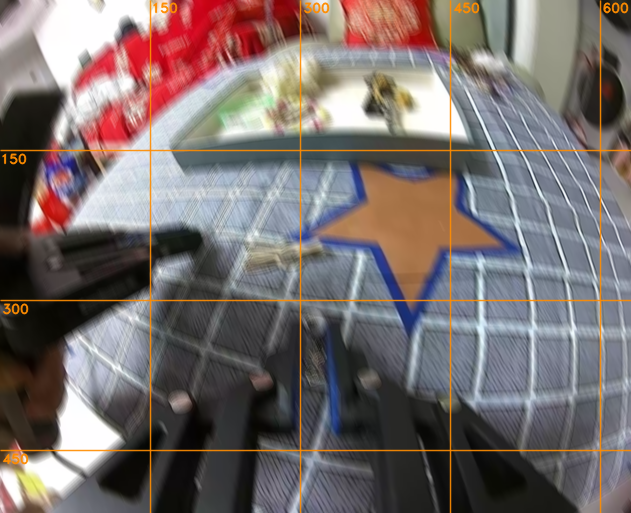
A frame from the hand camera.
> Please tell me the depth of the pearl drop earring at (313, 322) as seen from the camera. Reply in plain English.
That's 12.6 cm.
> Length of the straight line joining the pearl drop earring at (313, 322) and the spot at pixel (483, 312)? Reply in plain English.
About 10.0 cm.
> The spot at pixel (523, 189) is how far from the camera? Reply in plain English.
The spot at pixel (523, 189) sits about 17.2 cm away.
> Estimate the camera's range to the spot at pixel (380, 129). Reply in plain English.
I'd say 23.6 cm.
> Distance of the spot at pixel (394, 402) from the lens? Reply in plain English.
Maybe 6.6 cm.
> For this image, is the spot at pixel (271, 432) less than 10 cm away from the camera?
yes
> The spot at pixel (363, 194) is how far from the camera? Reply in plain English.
19.2 cm, roughly.
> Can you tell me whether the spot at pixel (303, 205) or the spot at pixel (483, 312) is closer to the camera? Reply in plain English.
Going with the spot at pixel (483, 312).
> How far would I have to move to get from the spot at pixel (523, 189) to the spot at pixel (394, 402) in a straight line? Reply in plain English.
Somewhere around 21.7 cm.
